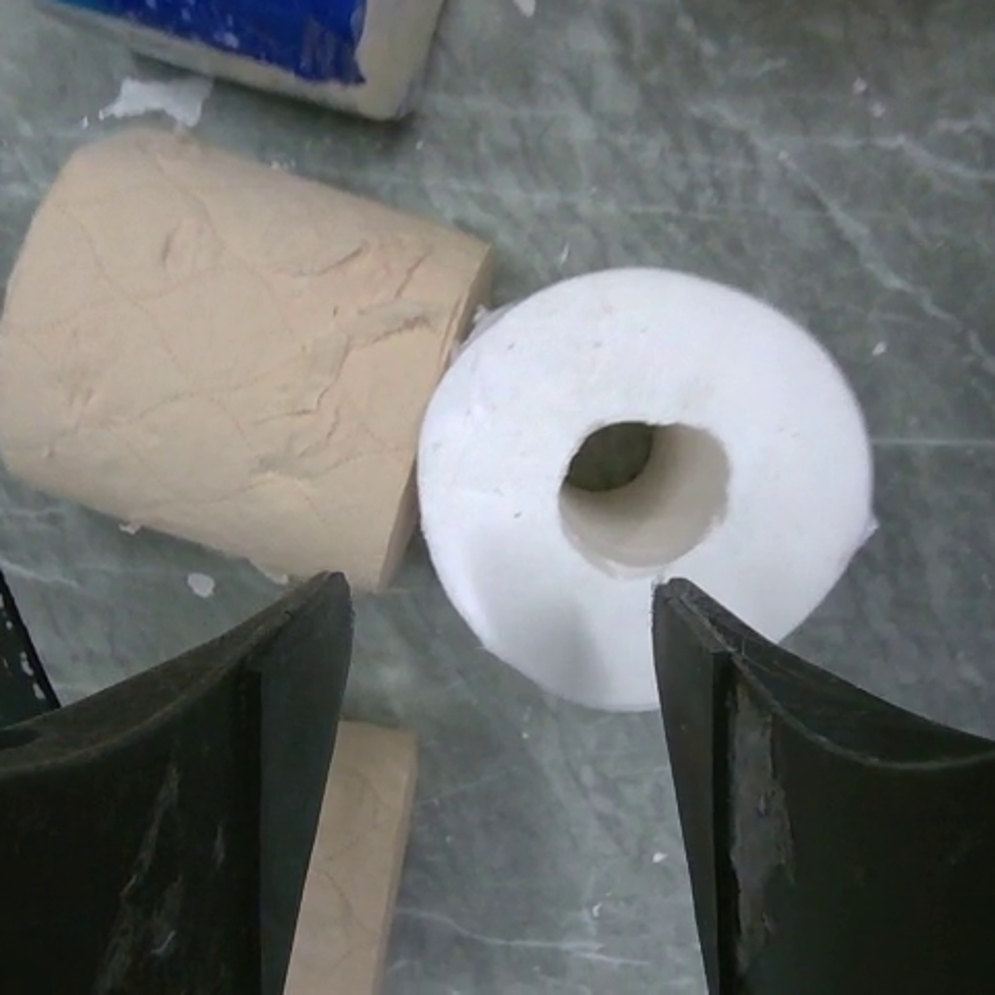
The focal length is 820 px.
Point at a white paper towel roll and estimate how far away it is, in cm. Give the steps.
Pixel: (751, 498)
Endpoints: (441, 583), (837, 368)
Size in the image = sqrt((837 - 441)^2 + (583 - 368)^2) = 451 px
True size ≈ 10.8 cm
Depth = focal length * true size / size in the image = 820 * 10.8 / 451 = 19.6 cm
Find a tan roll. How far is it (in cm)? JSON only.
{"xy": [231, 332], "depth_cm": 20.1}
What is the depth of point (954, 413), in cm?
30.9
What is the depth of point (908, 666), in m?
0.327
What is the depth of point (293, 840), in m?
0.108
